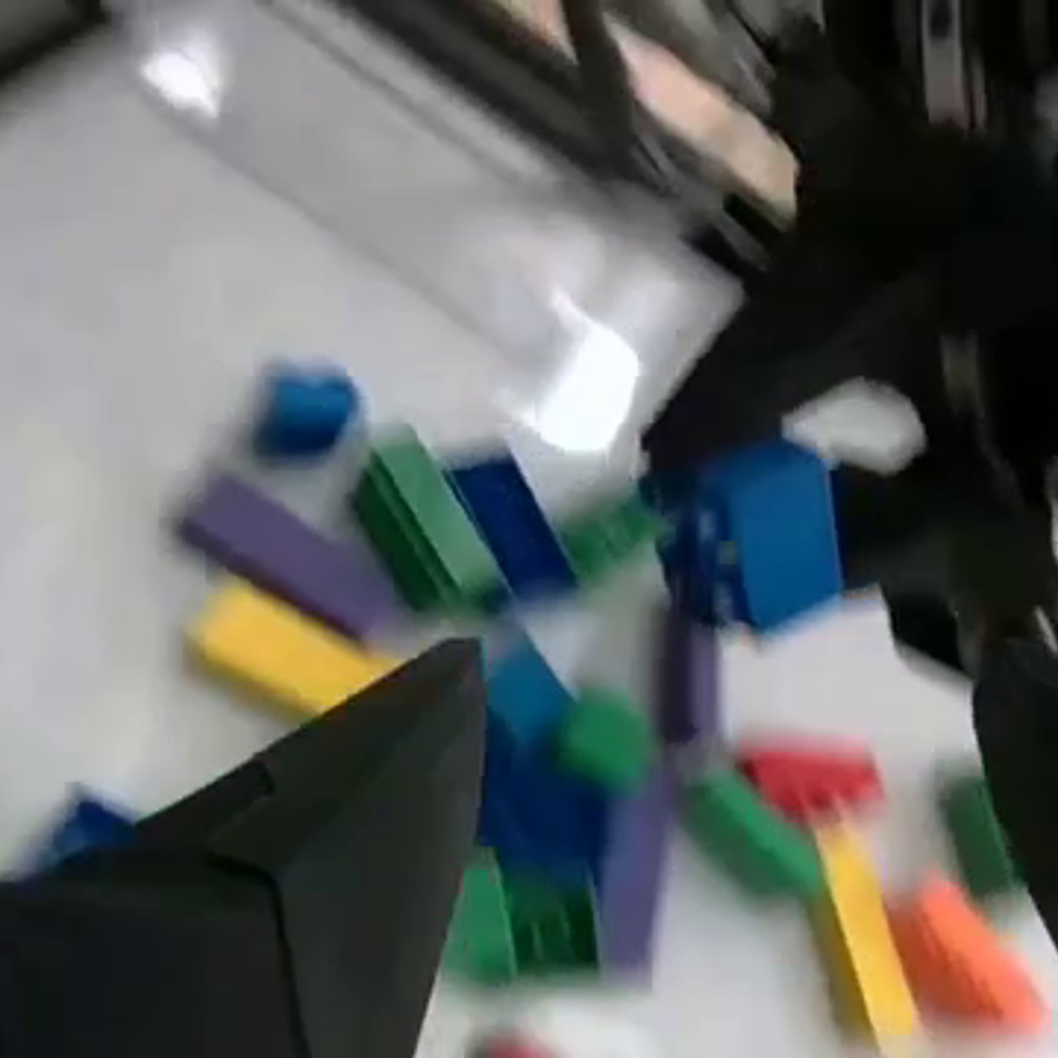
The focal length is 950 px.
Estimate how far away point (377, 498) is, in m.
0.34
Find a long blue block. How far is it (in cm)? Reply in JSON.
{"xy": [495, 489], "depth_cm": 37.0}
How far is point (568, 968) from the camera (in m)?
0.30
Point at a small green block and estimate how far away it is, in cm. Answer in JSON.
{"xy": [742, 833], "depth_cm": 34.9}
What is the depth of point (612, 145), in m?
0.53
